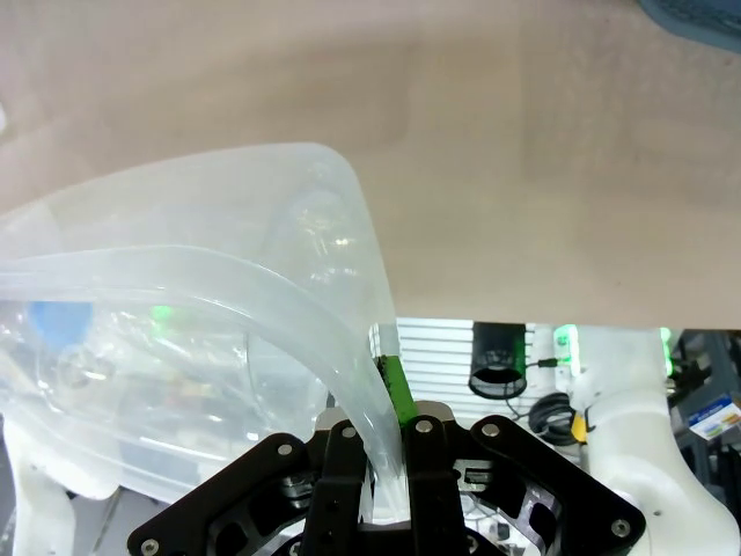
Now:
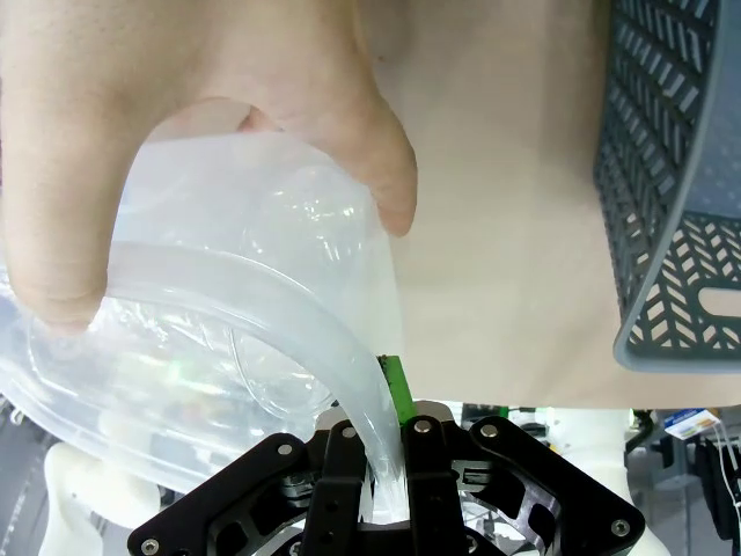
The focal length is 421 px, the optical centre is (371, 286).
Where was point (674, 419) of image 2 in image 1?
[699, 417]
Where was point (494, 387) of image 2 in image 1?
[507, 287]
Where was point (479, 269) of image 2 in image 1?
[472, 84]
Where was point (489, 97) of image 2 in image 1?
out of view
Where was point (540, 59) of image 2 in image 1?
out of view
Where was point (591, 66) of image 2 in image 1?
out of view
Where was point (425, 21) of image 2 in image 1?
out of view
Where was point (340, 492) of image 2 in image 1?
on the gripper
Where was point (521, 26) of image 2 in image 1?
out of view
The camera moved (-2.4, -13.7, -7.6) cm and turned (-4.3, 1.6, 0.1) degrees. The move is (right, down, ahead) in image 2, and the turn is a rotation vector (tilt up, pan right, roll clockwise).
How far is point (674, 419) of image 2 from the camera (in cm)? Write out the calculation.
In image 1: (699, 417)
Lens distortion: too large to triangulate
Depth ≈ 126.3 cm
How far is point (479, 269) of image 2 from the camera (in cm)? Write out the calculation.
In image 1: (472, 84)
Lens distortion: too large to triangulate
Depth ≈ 31.5 cm
